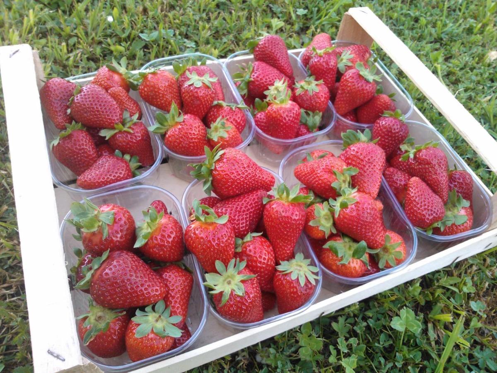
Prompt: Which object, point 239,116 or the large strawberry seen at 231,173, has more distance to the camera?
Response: The farther one is point 239,116.

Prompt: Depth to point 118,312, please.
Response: It's roughly 0.408 m from the lens.

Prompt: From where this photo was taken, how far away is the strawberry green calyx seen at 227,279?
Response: Around 0.411 m.

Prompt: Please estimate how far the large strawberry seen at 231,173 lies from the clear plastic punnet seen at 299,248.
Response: I get 0.083 m.

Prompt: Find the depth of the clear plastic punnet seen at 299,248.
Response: It's 0.465 m away.

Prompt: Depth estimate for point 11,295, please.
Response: It's roughly 0.501 m from the lens.

